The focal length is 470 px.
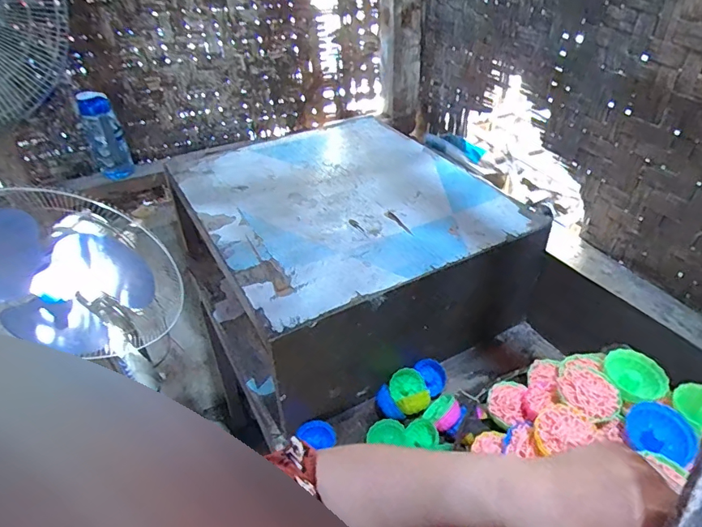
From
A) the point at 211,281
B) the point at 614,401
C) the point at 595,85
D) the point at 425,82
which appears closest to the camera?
the point at 614,401

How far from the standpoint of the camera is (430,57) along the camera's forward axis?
128.4 centimetres

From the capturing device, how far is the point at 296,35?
1.241 meters

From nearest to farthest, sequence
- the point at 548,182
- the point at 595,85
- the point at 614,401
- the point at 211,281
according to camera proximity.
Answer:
the point at 614,401 → the point at 595,85 → the point at 211,281 → the point at 548,182

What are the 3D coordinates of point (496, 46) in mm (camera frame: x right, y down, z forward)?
(339, -506, 1093)

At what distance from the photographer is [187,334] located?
55.63 inches

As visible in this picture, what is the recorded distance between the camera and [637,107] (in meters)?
0.813

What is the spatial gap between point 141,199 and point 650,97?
1162 mm

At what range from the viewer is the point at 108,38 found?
1.030m

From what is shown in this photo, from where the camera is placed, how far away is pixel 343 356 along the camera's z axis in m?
0.702

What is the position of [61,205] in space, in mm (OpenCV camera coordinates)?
(-526, -105, 851)

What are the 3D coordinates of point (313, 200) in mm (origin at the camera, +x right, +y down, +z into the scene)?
(-71, -118, 884)

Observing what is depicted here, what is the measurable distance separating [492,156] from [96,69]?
99.9 centimetres

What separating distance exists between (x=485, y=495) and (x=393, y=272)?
1.432 ft

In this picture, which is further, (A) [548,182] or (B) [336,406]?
(A) [548,182]

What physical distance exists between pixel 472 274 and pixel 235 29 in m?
0.872

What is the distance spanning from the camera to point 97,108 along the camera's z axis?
1035 millimetres

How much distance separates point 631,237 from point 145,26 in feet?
3.686

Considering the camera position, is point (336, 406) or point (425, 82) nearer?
point (336, 406)

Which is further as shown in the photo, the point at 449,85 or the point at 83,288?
the point at 449,85

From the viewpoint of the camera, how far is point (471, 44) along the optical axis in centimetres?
115.3

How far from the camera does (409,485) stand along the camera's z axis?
319mm

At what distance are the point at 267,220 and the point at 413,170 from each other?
1.080 ft
